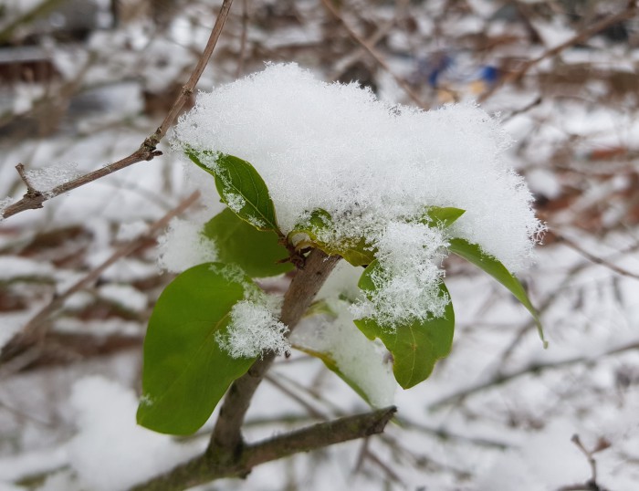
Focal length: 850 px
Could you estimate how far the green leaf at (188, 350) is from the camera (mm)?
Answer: 197 mm
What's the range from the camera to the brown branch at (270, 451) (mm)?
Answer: 229 mm
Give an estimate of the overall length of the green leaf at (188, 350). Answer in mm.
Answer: 41 mm
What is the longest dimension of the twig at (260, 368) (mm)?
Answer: 57 mm
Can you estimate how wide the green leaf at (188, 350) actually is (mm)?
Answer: 25 mm
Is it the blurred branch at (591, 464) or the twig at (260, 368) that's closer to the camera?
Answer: the twig
